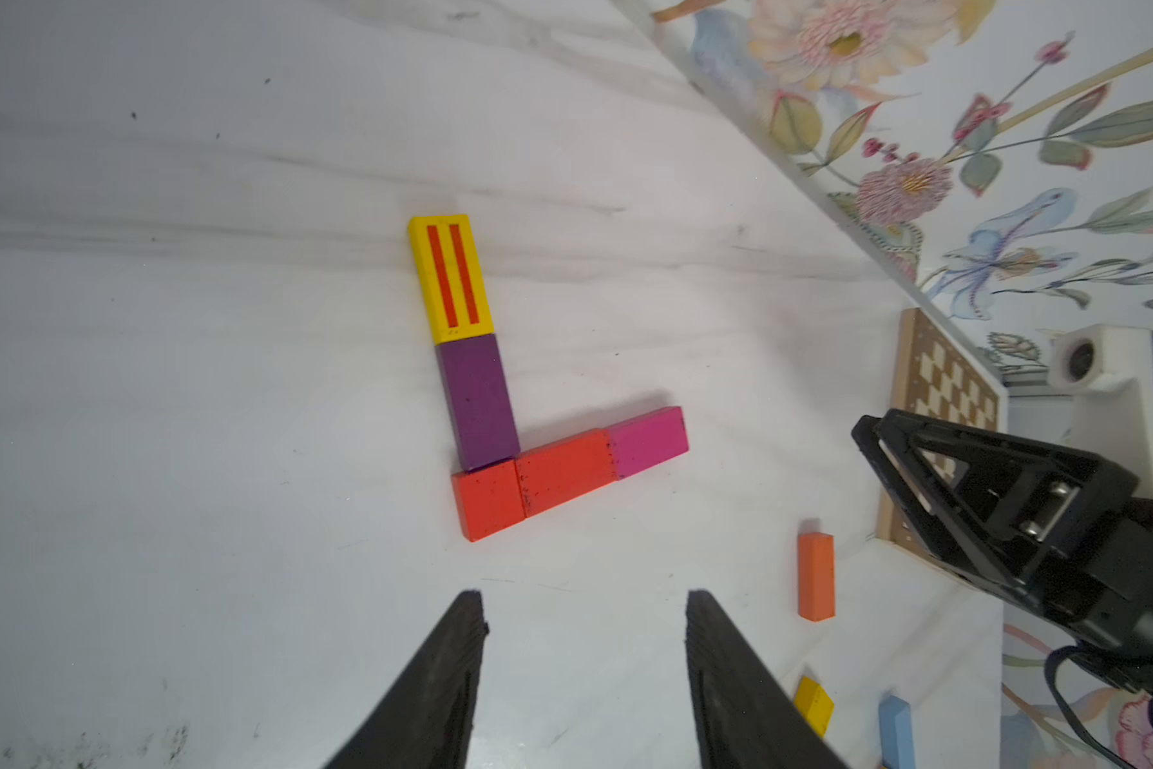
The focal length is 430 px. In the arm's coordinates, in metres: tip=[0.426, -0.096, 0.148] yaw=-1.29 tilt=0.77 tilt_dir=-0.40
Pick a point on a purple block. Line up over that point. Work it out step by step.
Purple block: pixel (476, 400)
Where the gripper would land: (439, 508)
Offset right in the image ≈ 0.013 m
Offset up in the image ≈ 0.050 m
Image right, in the arm's axes = (cos(yaw), sin(yaw)) = (cos(-1.29), sin(-1.29)) = (0.277, -0.961)
Image up, in the arm's axes = (-sin(yaw), cos(yaw)) = (0.961, 0.277)
Move = offset right × image right + offset up × image up = 0.013 × (0.277, -0.961) + 0.050 × (0.961, 0.277) = (0.052, 0.001) m
New position = tip + move = (0.426, -0.096) + (0.052, 0.001) = (0.478, -0.095) m
Length of the move = √(0.052² + 0.001²) = 0.052 m
Lined up before the move (within 0.02 m)? 0.052 ≥ 0.02, so no
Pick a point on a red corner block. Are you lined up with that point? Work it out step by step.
Red corner block: pixel (487, 498)
Where the gripper would land: (439, 508)
Offset right in the image ≈ 0.019 m
Offset up in the image ≈ 0.005 m
Image right, in the arm's axes = (cos(yaw), sin(yaw)) = (cos(-1.29), sin(-1.29)) = (0.277, -0.961)
Image up, in the arm's axes = (-sin(yaw), cos(yaw)) = (0.961, 0.277)
Move = offset right × image right + offset up × image up = 0.019 × (0.277, -0.961) + 0.005 × (0.961, 0.277) = (0.010, -0.017) m
New position = tip + move = (0.426, -0.096) + (0.010, -0.017) = (0.436, -0.113) m
Length of the move = √(0.010² + (-0.017)²) = 0.01972 m
Lined up (within 0.02 m)? 0.01972 < 0.02, so yes
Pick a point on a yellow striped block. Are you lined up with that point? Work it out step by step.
Yellow striped block: pixel (449, 277)
Where the gripper would land: (439, 508)
Offset right in the image ≈ -0.002 m
Offset up in the image ≈ 0.106 m
Image right, in the arm's axes = (cos(yaw), sin(yaw)) = (cos(-1.29), sin(-1.29)) = (0.277, -0.961)
Image up, in the arm's axes = (-sin(yaw), cos(yaw)) = (0.961, 0.277)
Move = offset right × image right + offset up × image up = -0.002 × (0.277, -0.961) + 0.106 × (0.961, 0.277) = (0.101, 0.031) m
New position = tip + move = (0.426, -0.096) + (0.101, 0.031) = (0.527, -0.065) m
Length of the move = √(0.101² + 0.031²) = 0.106 m
Lined up (within 0.02 m)? 0.106 ≥ 0.02, so no
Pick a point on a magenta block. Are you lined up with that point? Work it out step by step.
Magenta block: pixel (647, 441)
Where the gripper would land: (439, 508)
Offset right in the image ≈ 0.119 m
Offset up in the image ≈ 0.028 m
Image right, in the arm's axes = (cos(yaw), sin(yaw)) = (cos(-1.29), sin(-1.29)) = (0.277, -0.961)
Image up, in the arm's axes = (-sin(yaw), cos(yaw)) = (0.961, 0.277)
Move = offset right × image right + offset up × image up = 0.119 × (0.277, -0.961) + 0.028 × (0.961, 0.277) = (0.060, -0.107) m
New position = tip + move = (0.426, -0.096) + (0.060, -0.107) = (0.486, -0.203) m
Length of the move = √(0.060² + (-0.107)²) = 0.123 m
Lined up (within 0.02 m)? 0.123 ≥ 0.02, so no
